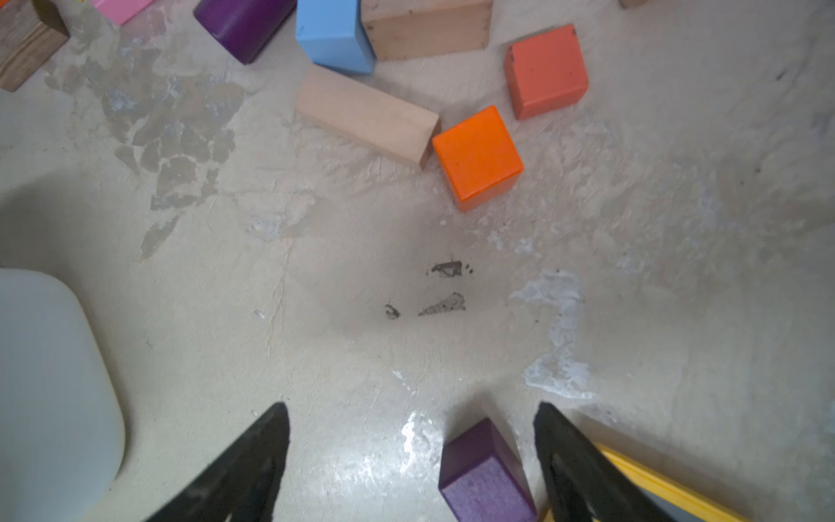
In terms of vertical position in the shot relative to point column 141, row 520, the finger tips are further up.
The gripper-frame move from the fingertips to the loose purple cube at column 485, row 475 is 29 mm right, 38 mm down and 8 mm forward.
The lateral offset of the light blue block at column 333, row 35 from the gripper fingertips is 38 mm left.
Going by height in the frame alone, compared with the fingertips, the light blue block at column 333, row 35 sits higher.
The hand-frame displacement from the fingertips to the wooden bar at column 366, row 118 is 25 mm left, 81 mm up and 100 mm forward.
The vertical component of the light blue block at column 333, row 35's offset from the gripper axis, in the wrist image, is 114 mm up.
